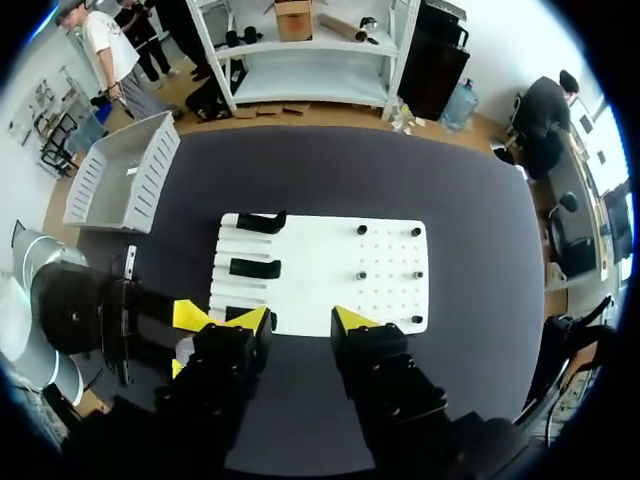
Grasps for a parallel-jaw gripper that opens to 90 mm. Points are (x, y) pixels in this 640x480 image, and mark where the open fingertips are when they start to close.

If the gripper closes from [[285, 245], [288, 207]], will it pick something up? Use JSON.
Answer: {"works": true}

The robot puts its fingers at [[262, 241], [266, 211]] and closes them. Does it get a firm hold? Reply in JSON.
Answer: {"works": true}

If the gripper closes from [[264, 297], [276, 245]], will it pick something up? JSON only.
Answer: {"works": true}

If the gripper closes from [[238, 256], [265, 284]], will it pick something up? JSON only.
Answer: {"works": false, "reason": "slips"}

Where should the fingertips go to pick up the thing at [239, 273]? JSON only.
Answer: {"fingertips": [[257, 287], [260, 254]]}

